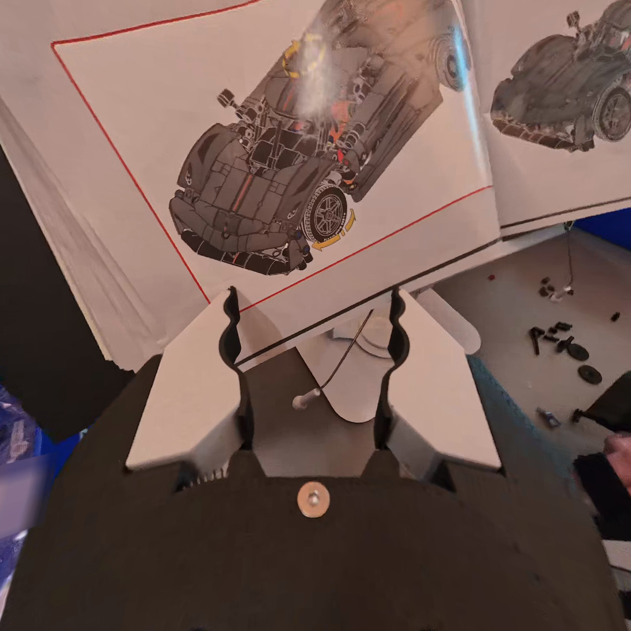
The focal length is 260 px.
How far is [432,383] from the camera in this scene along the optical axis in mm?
77

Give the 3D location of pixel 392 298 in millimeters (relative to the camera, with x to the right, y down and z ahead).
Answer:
(36, -8, 124)

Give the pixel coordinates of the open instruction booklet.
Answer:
(307, 143)

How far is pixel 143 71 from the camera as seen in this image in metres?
0.115

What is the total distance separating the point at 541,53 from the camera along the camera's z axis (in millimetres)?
172

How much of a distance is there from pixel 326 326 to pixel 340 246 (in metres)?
0.044

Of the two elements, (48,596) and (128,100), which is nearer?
(48,596)

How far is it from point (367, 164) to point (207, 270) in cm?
10.3

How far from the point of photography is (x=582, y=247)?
0.477 metres

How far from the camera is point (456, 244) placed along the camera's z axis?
0.523 ft

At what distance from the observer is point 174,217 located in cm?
12.7

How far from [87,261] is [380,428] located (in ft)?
0.476

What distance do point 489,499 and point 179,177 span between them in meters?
0.161

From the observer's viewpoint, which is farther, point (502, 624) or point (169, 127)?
point (169, 127)

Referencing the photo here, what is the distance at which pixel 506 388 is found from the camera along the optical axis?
0.317m

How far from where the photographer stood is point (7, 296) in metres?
0.128

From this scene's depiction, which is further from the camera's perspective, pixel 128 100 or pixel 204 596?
pixel 128 100

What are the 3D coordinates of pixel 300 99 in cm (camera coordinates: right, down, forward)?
(-0.8, -10.9, 13.4)
